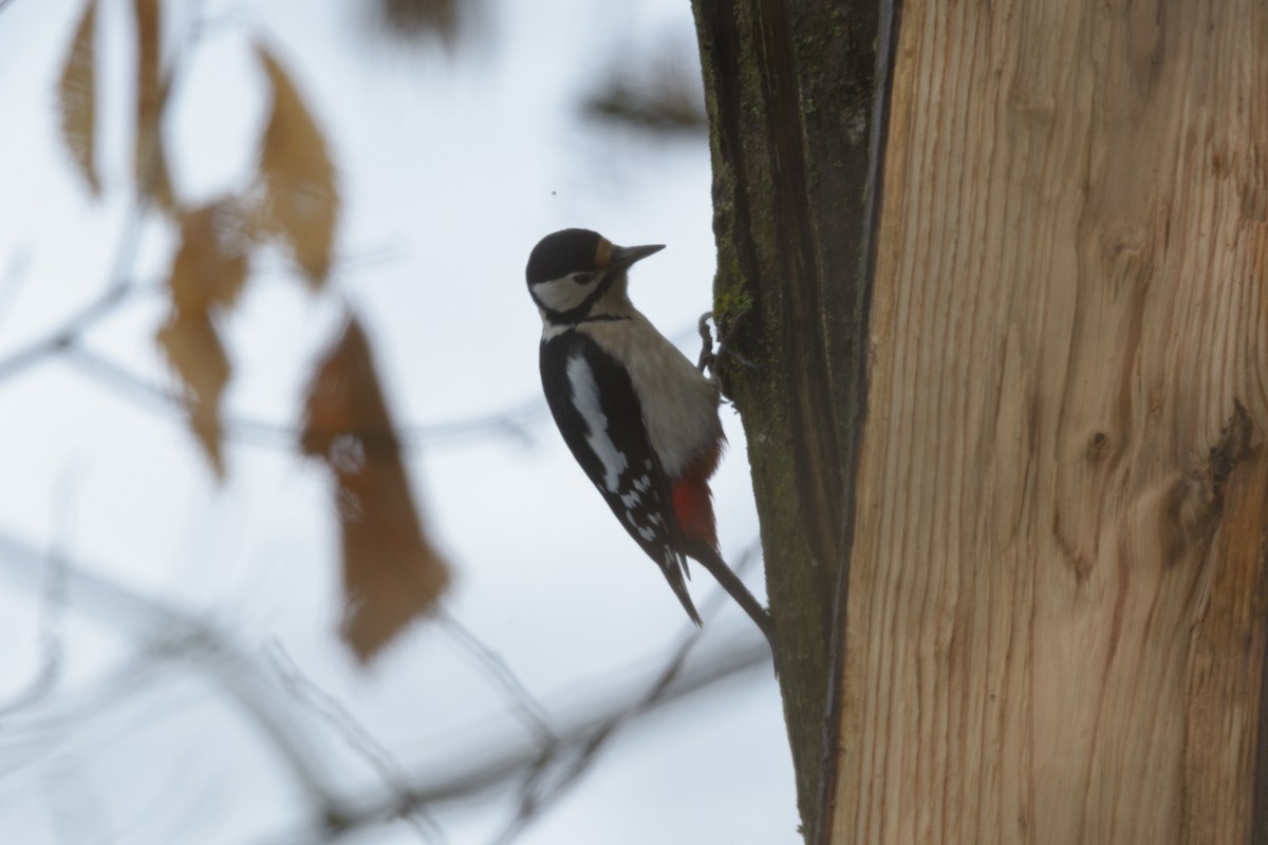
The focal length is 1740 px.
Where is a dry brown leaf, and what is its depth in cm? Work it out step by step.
Pixel: (369, 500)
Opposite edges: (349, 322), (394, 634)
Size in pixels = sqrt((394 - 349)^2 + (634 - 322)^2) = 315 px
True size ≈ 12.2 cm
Depth = focal length * true size / size in pixels = 1740 * 12.2 / 315 = 67.4 cm
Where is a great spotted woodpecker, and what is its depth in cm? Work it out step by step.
Pixel: (633, 408)
Opposite edges: (553, 233), (774, 643)
Size in pixels = sqrt((774 - 553)^2 + (643 - 233)^2) = 466 px
True size ≈ 23.4 cm
Depth = focal length * true size / size in pixels = 1740 * 23.4 / 466 = 87.4 cm
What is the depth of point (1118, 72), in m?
0.56
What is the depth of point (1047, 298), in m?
0.56
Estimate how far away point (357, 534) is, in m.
0.67
